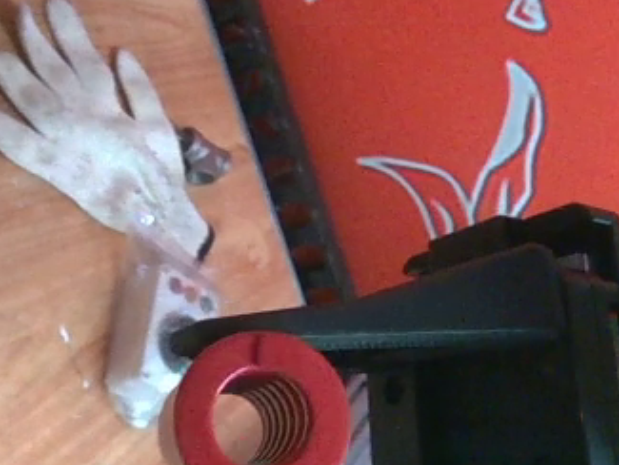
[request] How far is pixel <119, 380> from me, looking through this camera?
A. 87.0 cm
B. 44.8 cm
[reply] B
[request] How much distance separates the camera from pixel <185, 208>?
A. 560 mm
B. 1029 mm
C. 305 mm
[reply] A
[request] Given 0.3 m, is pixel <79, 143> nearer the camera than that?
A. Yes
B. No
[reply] B
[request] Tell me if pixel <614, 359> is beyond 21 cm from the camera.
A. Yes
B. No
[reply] B
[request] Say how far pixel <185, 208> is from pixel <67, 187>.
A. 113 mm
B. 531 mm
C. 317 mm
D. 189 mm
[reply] A
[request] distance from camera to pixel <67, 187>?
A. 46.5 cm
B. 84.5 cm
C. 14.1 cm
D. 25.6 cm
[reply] A
